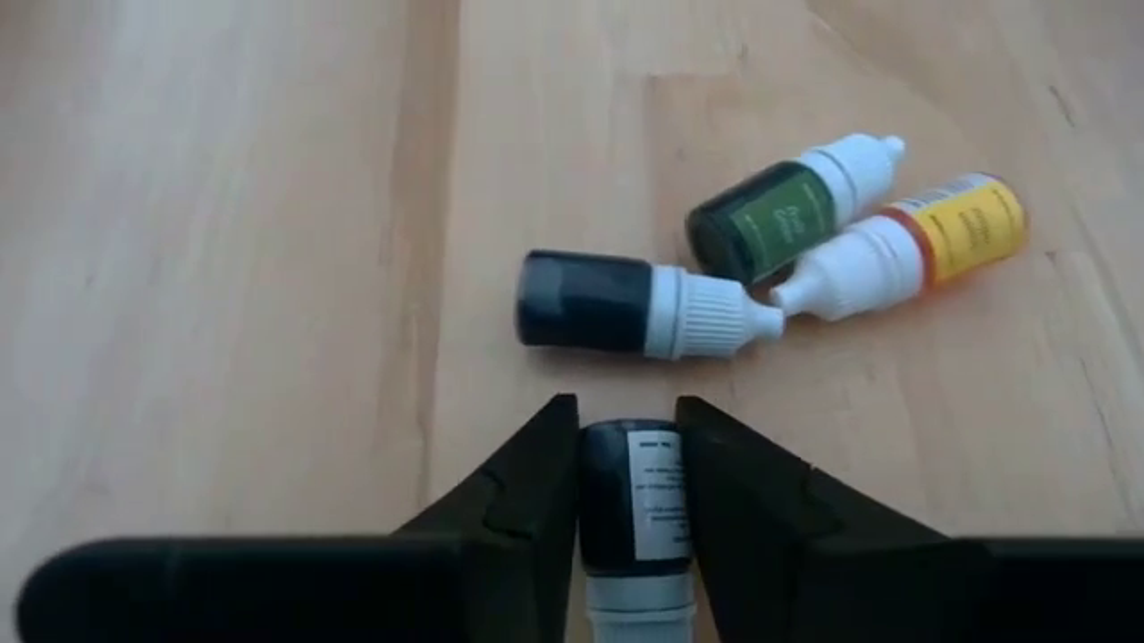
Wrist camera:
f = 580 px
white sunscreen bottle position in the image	not in this picture
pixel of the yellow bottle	(930, 234)
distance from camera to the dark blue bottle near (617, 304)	9.5cm
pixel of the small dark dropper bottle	(635, 520)
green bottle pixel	(778, 206)
